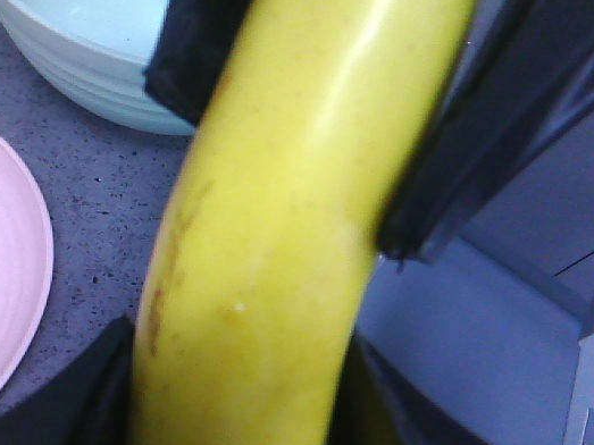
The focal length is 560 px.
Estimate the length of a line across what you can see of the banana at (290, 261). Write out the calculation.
True size ≈ 3.5 cm
Edge pixels: (163, 220), (364, 285)
Size in the image = √((364 - 163)² + (285 - 220)²) = 211 px
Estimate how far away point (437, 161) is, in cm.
7.3
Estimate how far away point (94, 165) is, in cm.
30.5
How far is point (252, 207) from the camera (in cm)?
8.0
